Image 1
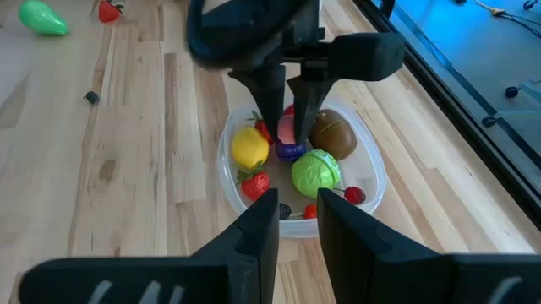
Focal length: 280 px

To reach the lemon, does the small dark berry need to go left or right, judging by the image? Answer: Right.
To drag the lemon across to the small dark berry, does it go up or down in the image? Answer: Up.
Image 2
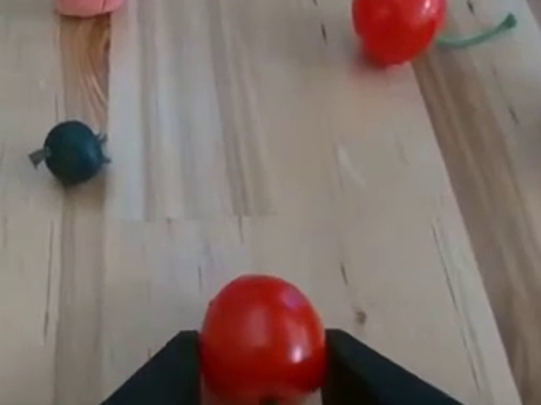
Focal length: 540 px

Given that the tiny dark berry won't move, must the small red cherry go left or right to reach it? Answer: Left.
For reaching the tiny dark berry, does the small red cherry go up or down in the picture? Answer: Up.
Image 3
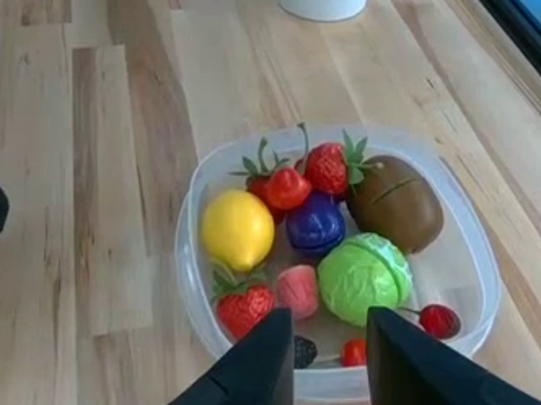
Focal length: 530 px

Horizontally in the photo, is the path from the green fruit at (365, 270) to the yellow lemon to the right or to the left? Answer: Left.
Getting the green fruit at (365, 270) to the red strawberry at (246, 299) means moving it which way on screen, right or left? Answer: Left.
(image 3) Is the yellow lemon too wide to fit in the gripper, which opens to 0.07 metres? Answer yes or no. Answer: No.
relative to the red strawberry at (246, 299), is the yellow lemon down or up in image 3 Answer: Up.
